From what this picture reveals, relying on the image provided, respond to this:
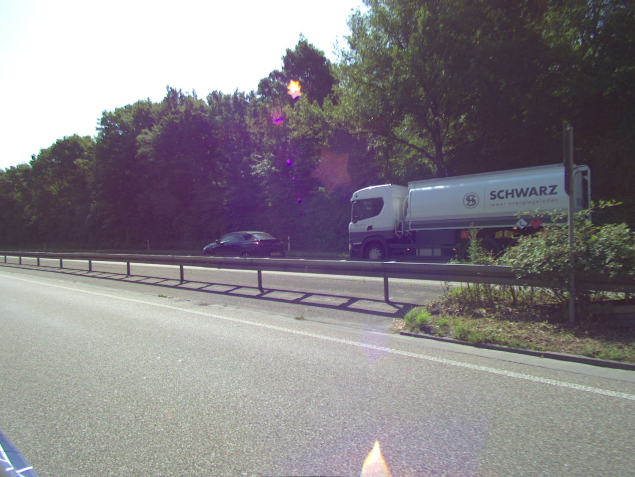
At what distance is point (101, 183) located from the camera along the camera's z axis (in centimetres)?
4629

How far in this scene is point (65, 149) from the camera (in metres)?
70.0

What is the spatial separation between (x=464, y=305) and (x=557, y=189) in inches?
294

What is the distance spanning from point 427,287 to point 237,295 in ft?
15.8

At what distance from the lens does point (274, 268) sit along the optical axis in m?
9.97

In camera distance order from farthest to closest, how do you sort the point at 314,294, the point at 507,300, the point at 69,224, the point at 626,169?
1. the point at 69,224
2. the point at 626,169
3. the point at 314,294
4. the point at 507,300

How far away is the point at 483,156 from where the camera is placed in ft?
78.3

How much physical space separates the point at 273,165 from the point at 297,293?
82.4 ft

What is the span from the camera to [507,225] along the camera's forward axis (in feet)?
42.1

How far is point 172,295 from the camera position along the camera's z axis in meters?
11.3

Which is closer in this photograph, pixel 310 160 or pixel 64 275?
pixel 64 275

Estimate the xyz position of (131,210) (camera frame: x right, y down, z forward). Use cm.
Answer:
(-2338, -335, 4908)

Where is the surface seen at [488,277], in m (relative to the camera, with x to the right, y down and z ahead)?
(2.85, 0.63, 6.71)

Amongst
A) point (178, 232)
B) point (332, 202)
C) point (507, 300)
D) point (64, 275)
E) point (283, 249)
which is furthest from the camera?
point (178, 232)

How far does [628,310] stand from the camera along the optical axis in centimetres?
560

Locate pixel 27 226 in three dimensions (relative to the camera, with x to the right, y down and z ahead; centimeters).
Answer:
(-5378, -210, 7208)

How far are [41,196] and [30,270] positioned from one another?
5592cm

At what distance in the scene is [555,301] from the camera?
22.2 feet

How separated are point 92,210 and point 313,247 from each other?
51.0 metres

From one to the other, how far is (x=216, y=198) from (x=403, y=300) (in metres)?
30.5

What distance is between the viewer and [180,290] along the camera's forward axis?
12.1 m

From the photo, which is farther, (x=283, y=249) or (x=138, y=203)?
(x=138, y=203)

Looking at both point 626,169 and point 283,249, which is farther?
point 283,249
